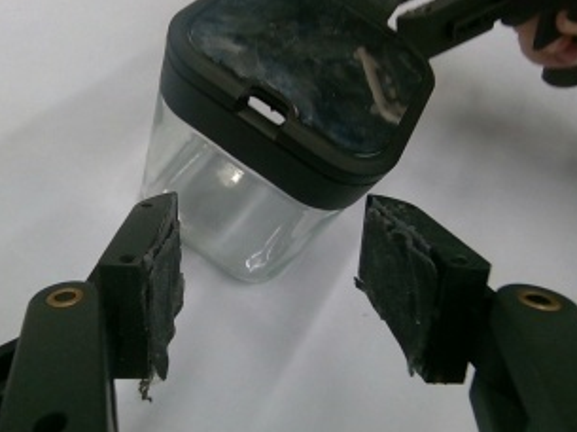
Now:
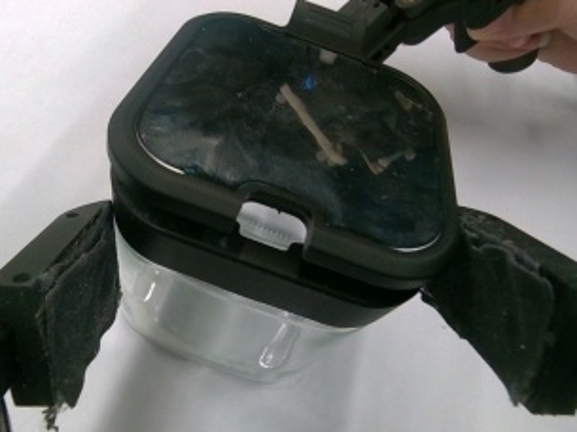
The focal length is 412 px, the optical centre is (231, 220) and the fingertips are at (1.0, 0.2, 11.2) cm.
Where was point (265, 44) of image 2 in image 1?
out of view
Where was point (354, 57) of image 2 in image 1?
[378, 23]
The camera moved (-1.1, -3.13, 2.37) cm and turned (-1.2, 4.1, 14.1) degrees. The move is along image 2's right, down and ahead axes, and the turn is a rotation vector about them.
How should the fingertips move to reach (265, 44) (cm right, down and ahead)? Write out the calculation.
In image 1: out of view, so can't triangulate
Depth ≈ 10.2 cm
Right of the camera = (x − centre x) × depth ÷ focal length = (265 − 231) × 10.2 ÷ 412 = 0.8 cm
Down from the camera = (y − centre y) × depth ÷ focal length = (44 − 220) × 10.2 ÷ 412 = -4.4 cm
From the fingertips = (right, down, depth) − fingertips = (0.8, -4.4, 10.2) − (1.0, 0.2, 11.2) = (-0.2, -4.6, -1.0) cm
If I closed now, would that point be between the fingertips? no
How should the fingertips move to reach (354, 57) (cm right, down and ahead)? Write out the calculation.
In image 1: (378, 23)
Lens distortion: small
With the camera's turn undone = (378, 23) rotated by (1.2, -4.1, -14.1) degrees = (295, -10)
Parallax in y = -10 − 57 = -67 px
Pixels from centre = -10 − 220 = -230 px
Depth = (focal length × move down − pixels from centre × move ahead) ÷ parallax = (412 × (-3.13) − (-230) × 2.37) ÷ (-67) = (-1289.56 − (-545.1)) ÷ (-67) = -744.46 ÷ (-67) = 11.1 cm
Right of the camera = (x − centre x) × depth ÷ focal length = (354 − 231) × 11.1 ÷ 412 = 3.3 cm
Down from the camera = (y − centre y) × depth ÷ focal length = (57 − 220) × 11.1 ÷ 412 = -4.4 cm
From the fingertips = (right, down, depth) − fingertips = (3.3, -4.4, 11.1) − (1.0, 0.2, 11.2) = (2.3, -4.6, -0.1) cm
If I closed now, would that point be between the fingertips? no
